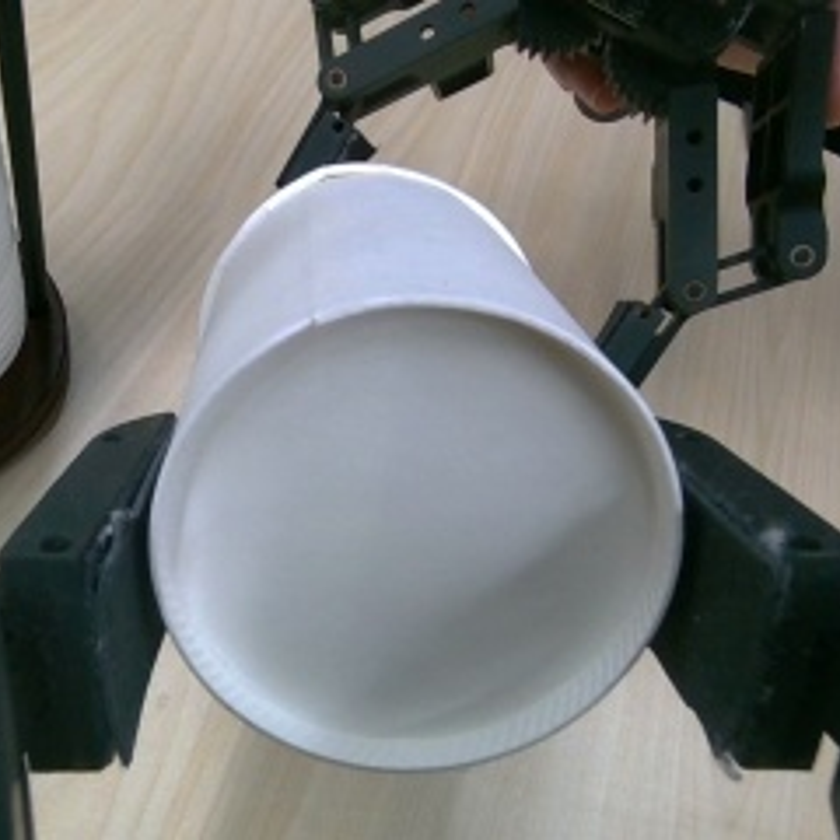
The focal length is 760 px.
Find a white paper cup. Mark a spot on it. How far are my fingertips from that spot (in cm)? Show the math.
Where the fingertips would meet: at (387, 470), depth ≈ 11.4 cm
White paper cup: at (418, 505), depth ≈ 7.7 cm
Forward = object depth - fingertip depth = 7.7 - 11.4 = -3.7 cm
Right of the fingertips ≈ 0.0 cm
Down from the fingertips ≈ 0.1 cm
Total distance = sqrt(forward^2 + right^2 + down^2) = sqrt((-3.7)^2 + 0.0^2 + 0.1^2) = 3.7 cm
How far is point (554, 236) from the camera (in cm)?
34.2
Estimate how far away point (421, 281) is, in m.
0.074
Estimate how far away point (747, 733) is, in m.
0.072
